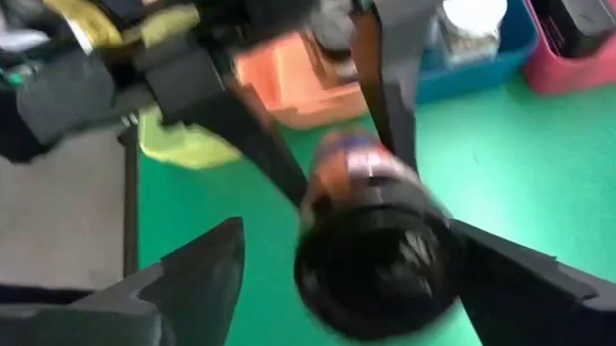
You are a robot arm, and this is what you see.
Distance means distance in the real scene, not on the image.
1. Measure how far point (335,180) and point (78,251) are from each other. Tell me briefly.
That's roughly 1.644 metres.
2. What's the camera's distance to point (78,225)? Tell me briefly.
Somewhere near 1.446 metres.
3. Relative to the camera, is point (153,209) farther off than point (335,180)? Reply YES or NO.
YES.
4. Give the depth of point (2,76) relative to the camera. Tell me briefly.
Point (2,76) sits about 0.523 metres away.
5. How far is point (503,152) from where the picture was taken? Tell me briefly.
Around 0.333 metres.
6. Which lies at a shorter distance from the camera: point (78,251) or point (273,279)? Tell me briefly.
The nearer one is point (273,279).
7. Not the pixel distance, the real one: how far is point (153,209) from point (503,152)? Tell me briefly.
0.391 metres
